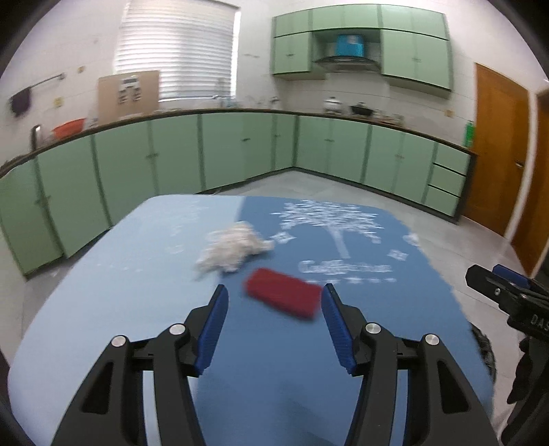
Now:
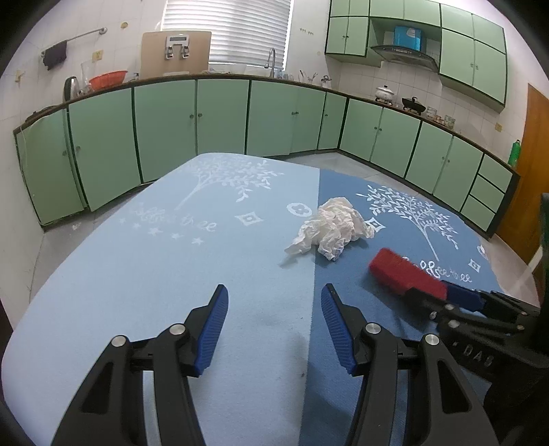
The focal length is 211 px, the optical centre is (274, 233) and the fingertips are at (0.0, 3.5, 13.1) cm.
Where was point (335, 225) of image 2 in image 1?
[230, 245]
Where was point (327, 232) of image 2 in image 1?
[223, 251]
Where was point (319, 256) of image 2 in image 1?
[221, 270]
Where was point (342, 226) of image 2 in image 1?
[236, 245]
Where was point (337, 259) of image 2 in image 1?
[239, 270]
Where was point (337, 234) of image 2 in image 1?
[232, 251]
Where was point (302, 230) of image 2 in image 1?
[207, 252]
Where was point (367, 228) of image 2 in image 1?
[266, 242]
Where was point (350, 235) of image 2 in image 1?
[248, 250]
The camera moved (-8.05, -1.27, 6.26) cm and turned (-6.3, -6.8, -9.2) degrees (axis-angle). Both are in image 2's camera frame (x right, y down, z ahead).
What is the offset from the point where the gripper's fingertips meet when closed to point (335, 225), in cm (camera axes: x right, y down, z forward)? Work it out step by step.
Same point in image 1: (230, 245)
Lens distortion: small
Without the rotation = (230, 245) rotated by (6.3, 6.8, 9.2) degrees = (256, 217)
Shift in x = 256 - 335 = -79 px
Pixels from centre = 256 - 274 = -18 px
Depth = (focal length × move right - pixels from centre × move ahead) / shift = (211 × (-8.05) - (-18) × 6.26) / (-79) = (-1698.55 - (-112.68)) / (-79) = -1585.87 / (-79) = 20.1 cm
Right of the camera ≈ 6.0 cm
Down from the camera ≈ -0.8 cm
From the fingertips = (right, down, depth) - fingertips = (6.0, -0.8, 20.1) - (0.0, 3.5, 13.1) = (6.0, -4.3, 7.0) cm
Between the fingers? no
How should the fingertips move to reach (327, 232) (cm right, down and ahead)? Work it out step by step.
Same point in image 1: (223, 251)
Lens distortion: small
Without the rotation = (223, 251) rotated by (6.3, 6.8, 9.2) degrees = (249, 221)
Shift in x = 249 - 327 = -78 px
Pixels from centre = 249 - 274 = -25 px
Depth = (focal length × move right - pixels from centre × move ahead) / shift = (211 × (-8.05) - (-25) × 6.26) / (-78) = (-1698.55 - (-156.5)) / (-78) = -1542.05 / (-78) = 19.8 cm
Right of the camera = (x - centre x) × depth / focal length = (327 - 274) × 19.8 / 211 = 5.0 cm
Down from the camera = (y - centre y) × depth / focal length = (232 - 233) × 19.8 / 211 = -0.1 cm
From the fingertips = (right, down, depth) - fingertips = (5.0, -0.1, 19.8) - (0.0, 3.5, 13.1) = (5.0, -3.6, 6.7) cm
Between the fingers? no
